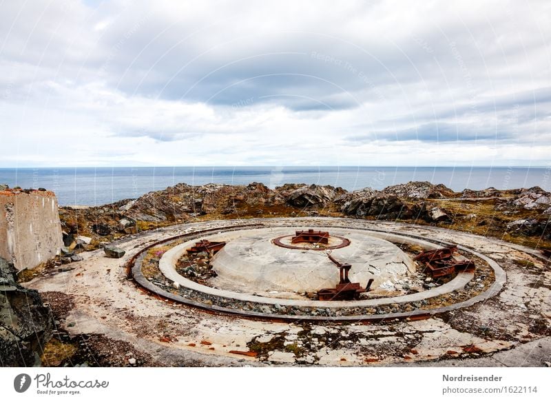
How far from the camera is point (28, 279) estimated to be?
40.8ft

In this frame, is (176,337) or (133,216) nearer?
(176,337)

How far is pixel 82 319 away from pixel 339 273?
8.43 meters

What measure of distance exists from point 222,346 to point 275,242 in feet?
27.9

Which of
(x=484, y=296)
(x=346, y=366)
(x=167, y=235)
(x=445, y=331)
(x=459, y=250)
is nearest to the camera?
(x=346, y=366)

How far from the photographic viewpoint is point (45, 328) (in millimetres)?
7836

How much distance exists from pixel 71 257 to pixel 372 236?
1467cm

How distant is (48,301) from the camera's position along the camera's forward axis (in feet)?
34.4

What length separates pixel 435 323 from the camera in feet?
29.5

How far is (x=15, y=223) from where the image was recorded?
40.9ft

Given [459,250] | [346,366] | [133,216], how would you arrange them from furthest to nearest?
[133,216] → [459,250] → [346,366]

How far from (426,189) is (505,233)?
20.4 meters

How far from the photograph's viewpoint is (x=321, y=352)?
7535mm

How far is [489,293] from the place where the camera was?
1099 cm

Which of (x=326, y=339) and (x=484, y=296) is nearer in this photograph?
(x=326, y=339)

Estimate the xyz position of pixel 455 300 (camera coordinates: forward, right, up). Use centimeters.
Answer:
(1097, 582, -322)

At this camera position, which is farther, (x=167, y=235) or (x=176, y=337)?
(x=167, y=235)

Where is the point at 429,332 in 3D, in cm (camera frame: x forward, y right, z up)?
(849, 385, -330)

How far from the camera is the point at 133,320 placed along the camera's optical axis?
30.0 feet

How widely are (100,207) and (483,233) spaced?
2596cm

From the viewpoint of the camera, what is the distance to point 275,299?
10.8 meters

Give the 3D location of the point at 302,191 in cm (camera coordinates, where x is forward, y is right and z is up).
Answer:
(3148, 246, 86)

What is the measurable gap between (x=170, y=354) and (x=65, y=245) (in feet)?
40.9
